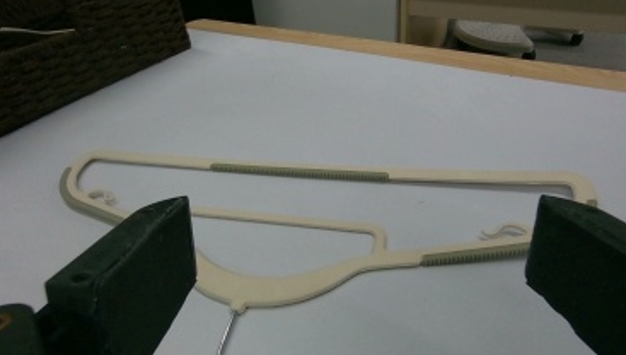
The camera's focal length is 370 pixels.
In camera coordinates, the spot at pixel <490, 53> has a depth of 173.2 centimetres.
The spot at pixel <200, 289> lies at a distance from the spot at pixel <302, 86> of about 26.4 centimetres.
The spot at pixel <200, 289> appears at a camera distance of 22.1 centimetres.
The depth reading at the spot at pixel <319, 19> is 164.7 centimetres.
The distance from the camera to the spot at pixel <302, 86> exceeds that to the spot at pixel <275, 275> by 19.2 centimetres.
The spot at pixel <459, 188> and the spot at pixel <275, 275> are 14.3 centimetres apart.
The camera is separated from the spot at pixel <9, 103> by 39.7 centimetres.
